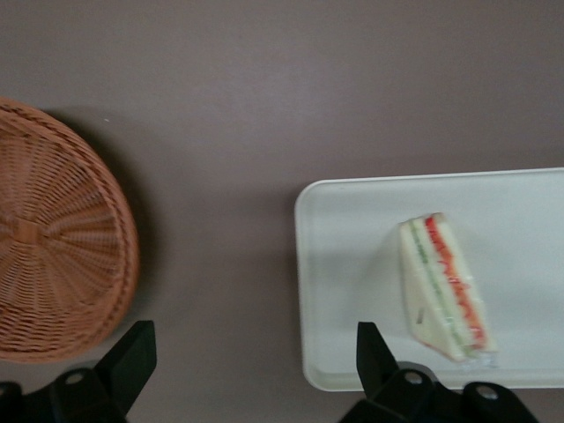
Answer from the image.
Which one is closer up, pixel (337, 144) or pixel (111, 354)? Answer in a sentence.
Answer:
Pixel (111, 354) sits closer.
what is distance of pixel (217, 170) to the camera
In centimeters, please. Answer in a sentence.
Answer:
The depth is 38.2 centimetres.
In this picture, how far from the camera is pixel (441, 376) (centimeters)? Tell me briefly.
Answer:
About 42.1 centimetres.
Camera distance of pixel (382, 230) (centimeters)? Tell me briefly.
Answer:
Approximately 38.5 centimetres.
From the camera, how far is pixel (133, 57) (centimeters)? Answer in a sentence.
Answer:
I'd estimate 36.1 centimetres.
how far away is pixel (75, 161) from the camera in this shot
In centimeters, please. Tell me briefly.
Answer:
Depth: 37.4 centimetres.
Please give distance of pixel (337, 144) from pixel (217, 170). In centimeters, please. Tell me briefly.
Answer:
About 13.6 centimetres apart.
